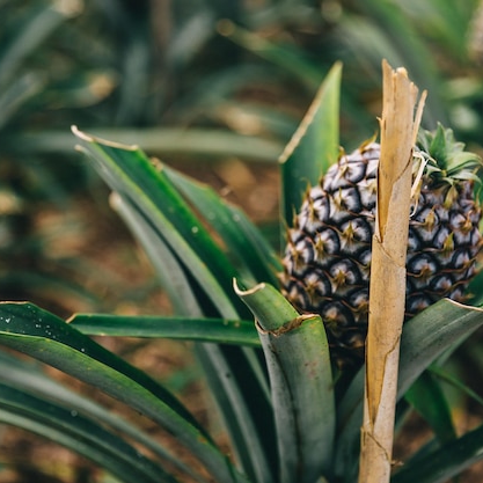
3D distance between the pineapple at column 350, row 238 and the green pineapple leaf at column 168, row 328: 4.9 inches
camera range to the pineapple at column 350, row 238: 27.0 inches
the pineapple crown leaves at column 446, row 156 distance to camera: 26.6 inches
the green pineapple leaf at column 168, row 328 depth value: 27.6 inches
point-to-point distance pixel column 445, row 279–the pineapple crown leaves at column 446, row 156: 2.9 inches
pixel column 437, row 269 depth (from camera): 27.0 inches
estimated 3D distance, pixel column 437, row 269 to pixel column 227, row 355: 6.1 inches
